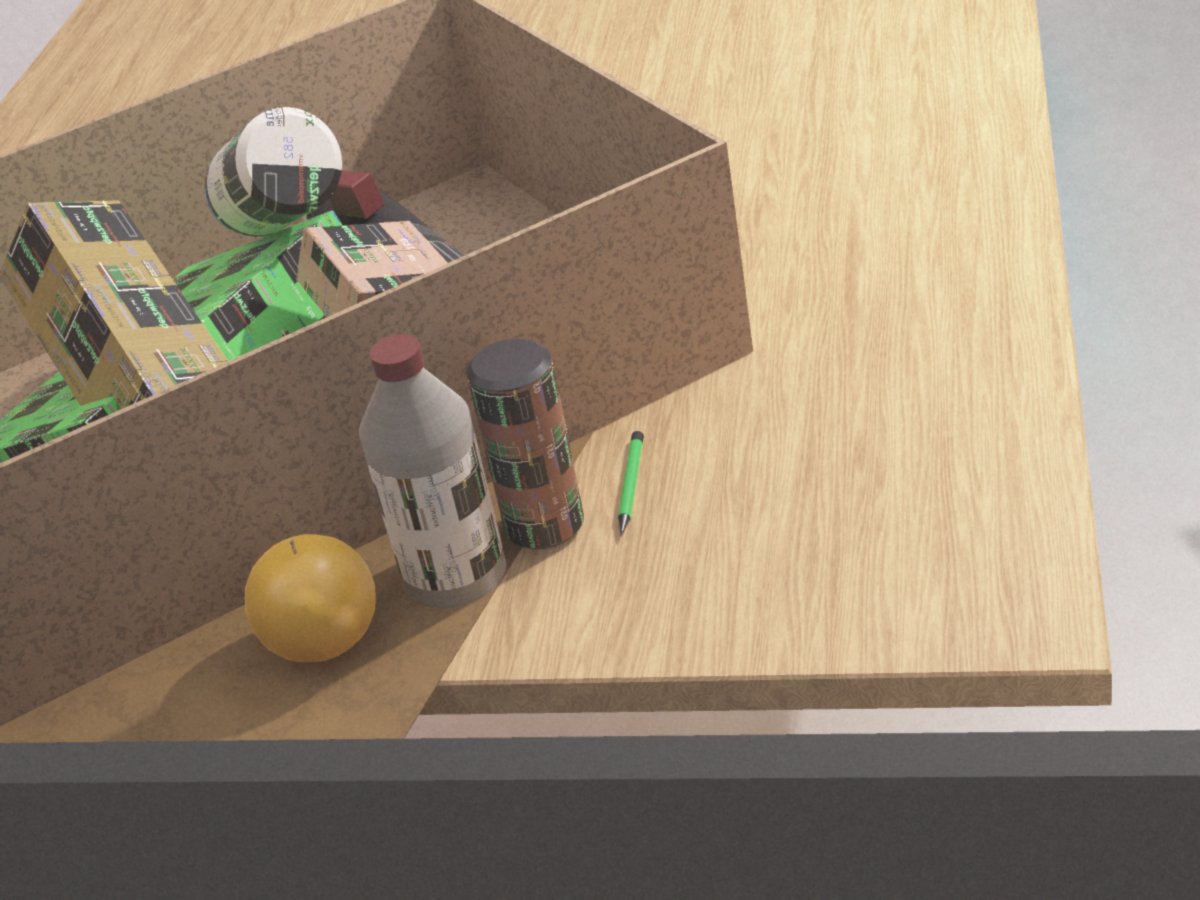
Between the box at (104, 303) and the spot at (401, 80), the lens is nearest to the box at (104, 303).
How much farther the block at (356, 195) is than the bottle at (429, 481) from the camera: 0.27 m.
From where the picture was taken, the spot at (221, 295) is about 1.29 m away.
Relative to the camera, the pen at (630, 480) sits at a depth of 1.24 m.
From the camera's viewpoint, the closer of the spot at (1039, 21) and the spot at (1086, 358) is the spot at (1086, 358).
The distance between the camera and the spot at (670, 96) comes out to 1.69 m.
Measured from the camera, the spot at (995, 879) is 0.65 m away.
